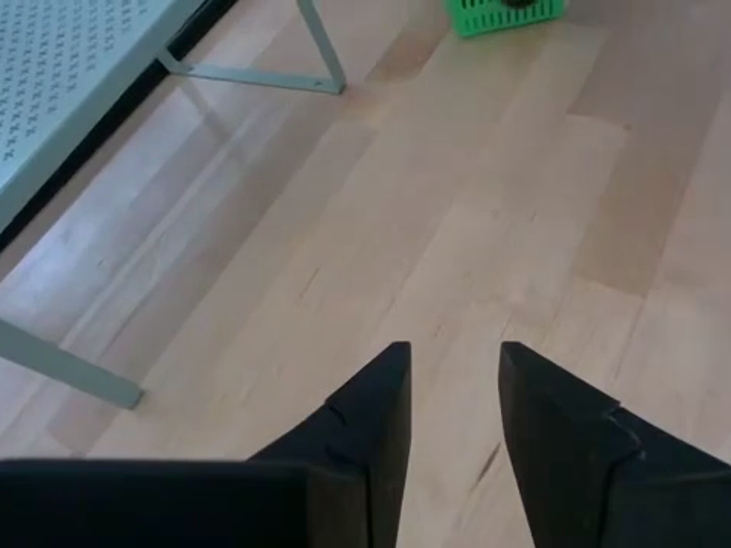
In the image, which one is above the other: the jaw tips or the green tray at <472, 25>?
the green tray at <472, 25>
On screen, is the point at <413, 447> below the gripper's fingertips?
yes
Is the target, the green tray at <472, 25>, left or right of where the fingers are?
right
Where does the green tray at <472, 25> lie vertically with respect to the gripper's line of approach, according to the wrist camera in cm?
up by 11.8 centimetres
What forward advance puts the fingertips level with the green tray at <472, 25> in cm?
around 38.3 centimetres
